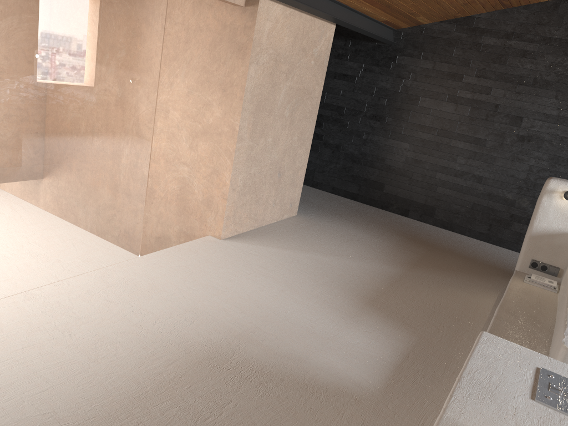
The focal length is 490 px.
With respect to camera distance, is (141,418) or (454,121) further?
(454,121)

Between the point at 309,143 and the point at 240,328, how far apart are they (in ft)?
9.20

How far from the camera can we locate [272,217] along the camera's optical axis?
5.23 m

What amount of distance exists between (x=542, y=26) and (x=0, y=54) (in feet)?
17.6

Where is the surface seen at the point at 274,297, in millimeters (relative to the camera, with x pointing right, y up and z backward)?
(-72, -629, -3636)

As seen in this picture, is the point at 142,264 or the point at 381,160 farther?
the point at 381,160

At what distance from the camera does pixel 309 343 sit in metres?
3.12

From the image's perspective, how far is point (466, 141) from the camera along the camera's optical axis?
6.04 metres

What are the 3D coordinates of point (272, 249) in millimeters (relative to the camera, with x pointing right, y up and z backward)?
(-105, -349, -4532)

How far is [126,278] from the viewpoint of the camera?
11.4 ft

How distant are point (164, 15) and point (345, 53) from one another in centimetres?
374

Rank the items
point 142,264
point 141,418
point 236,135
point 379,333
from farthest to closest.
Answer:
point 236,135
point 142,264
point 379,333
point 141,418

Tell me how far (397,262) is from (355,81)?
2864 millimetres

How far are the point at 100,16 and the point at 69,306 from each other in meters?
1.75

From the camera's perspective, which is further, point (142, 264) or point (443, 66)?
point (443, 66)

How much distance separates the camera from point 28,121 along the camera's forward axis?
2747 millimetres

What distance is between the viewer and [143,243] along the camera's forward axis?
5.06m

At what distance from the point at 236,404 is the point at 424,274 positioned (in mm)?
2743

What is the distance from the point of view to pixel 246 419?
236 centimetres

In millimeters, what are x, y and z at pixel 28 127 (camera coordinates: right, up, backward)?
(-1434, 474, -2756)

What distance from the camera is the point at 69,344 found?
266 centimetres

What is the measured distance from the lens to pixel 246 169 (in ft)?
14.8

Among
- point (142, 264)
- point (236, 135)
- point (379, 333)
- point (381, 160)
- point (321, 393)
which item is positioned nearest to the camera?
point (321, 393)
